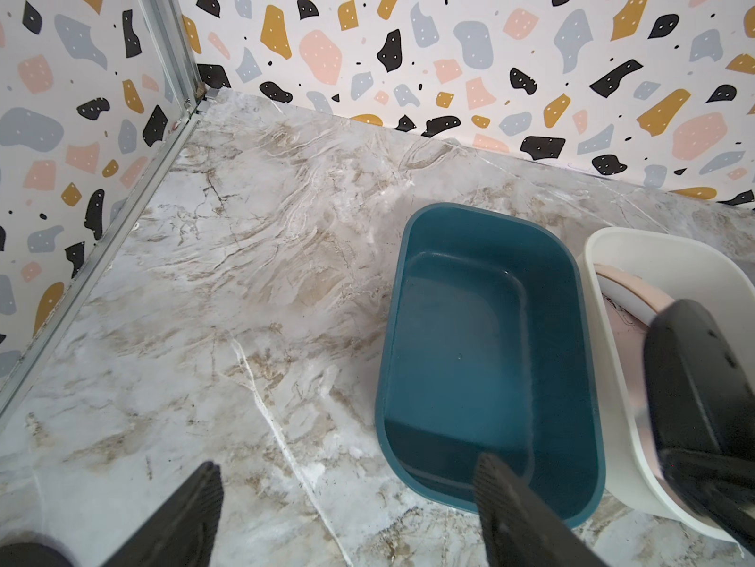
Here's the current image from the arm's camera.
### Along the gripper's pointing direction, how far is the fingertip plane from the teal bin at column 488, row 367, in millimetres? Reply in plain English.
The remaining forward travel before the fingers are even with the teal bin at column 488, row 367 is 182 mm.

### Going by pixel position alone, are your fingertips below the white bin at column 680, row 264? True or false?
True.

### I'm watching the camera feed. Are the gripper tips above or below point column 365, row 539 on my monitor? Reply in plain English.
The gripper tips appear above point column 365, row 539 in the photo.

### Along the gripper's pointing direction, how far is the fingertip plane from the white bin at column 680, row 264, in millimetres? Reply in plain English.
The remaining forward travel before the fingers are even with the white bin at column 680, row 264 is 241 mm.

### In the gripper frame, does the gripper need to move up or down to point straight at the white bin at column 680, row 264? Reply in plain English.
To aim directly at the white bin at column 680, row 264, the end effector must shift, in its own frame, down.

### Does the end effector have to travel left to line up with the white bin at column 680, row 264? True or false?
false

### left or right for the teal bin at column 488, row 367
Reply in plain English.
For alignment with the teal bin at column 488, row 367, the direction of travel is right.

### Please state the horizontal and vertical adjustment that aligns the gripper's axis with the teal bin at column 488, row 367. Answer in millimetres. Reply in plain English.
The alignment correction needed for the teal bin at column 488, row 367 in the end effector's frame is 141 mm to the right and 109 mm down.

